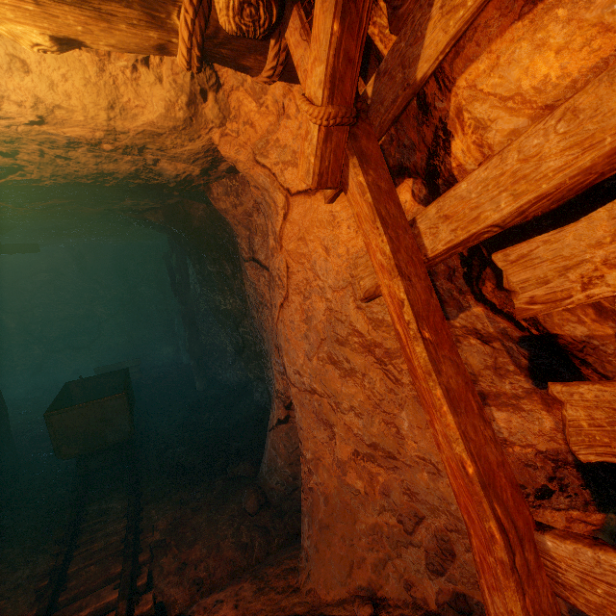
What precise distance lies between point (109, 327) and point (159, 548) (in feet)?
29.1

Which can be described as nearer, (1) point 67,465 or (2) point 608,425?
(2) point 608,425

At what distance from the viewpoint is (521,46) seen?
3.57 feet

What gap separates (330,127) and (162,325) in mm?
11880

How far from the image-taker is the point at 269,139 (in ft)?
9.55

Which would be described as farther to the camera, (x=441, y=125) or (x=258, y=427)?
(x=258, y=427)

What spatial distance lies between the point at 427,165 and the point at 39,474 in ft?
24.7

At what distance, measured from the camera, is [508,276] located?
3.61 feet

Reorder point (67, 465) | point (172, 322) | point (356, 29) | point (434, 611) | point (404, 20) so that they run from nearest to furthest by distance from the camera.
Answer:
point (356, 29), point (404, 20), point (434, 611), point (67, 465), point (172, 322)

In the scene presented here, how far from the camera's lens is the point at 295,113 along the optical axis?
2.56m

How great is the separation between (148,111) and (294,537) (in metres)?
4.74

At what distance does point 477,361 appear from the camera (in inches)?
71.2

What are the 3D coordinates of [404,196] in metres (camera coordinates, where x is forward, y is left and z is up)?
(1.89, -0.59, 0.68)

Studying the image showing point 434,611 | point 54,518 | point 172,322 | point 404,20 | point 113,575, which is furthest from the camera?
point 172,322

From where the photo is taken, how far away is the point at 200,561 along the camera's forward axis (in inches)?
137

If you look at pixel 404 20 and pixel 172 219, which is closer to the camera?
pixel 404 20

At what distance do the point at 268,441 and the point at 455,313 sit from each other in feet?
11.5

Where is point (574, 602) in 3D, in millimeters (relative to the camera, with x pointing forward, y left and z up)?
(1090, -942, -1040)

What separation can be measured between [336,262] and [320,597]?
2.74 meters

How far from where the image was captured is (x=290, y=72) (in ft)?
6.54

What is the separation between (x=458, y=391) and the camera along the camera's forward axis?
1253 millimetres

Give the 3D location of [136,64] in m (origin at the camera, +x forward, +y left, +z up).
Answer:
(2.48, 1.38, 1.96)

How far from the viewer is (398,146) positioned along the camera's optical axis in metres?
1.81
